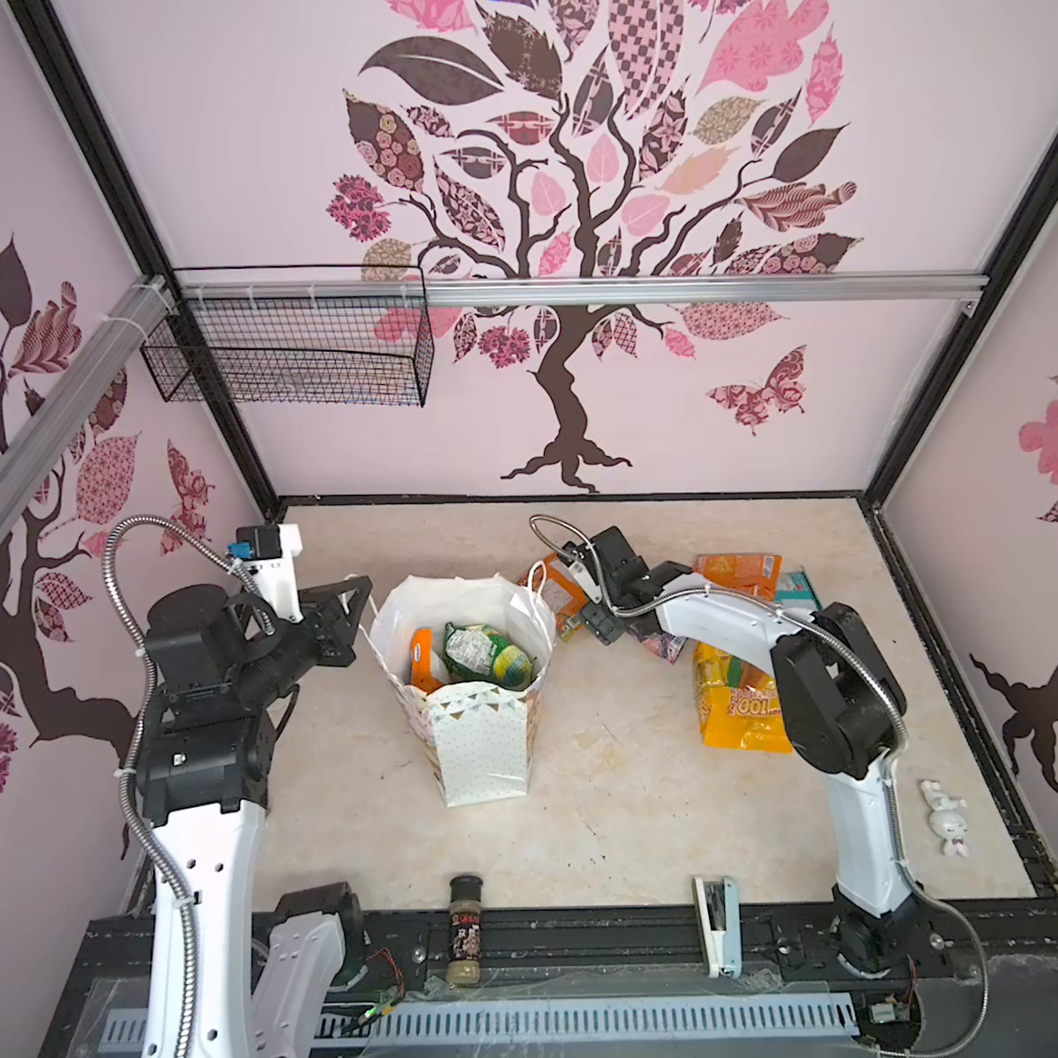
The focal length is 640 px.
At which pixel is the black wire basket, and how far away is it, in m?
(252, 344), 0.974 m
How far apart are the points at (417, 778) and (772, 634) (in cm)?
54.7
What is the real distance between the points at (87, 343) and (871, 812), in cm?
100.7
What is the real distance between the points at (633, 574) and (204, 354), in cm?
74.1
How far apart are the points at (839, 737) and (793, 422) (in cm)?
77.8
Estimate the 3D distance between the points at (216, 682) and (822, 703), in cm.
48.9
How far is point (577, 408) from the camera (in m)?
1.14
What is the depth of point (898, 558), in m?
1.21
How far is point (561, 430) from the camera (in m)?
1.18
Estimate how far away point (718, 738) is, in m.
0.91
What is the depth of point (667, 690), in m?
0.98
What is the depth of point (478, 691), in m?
0.70
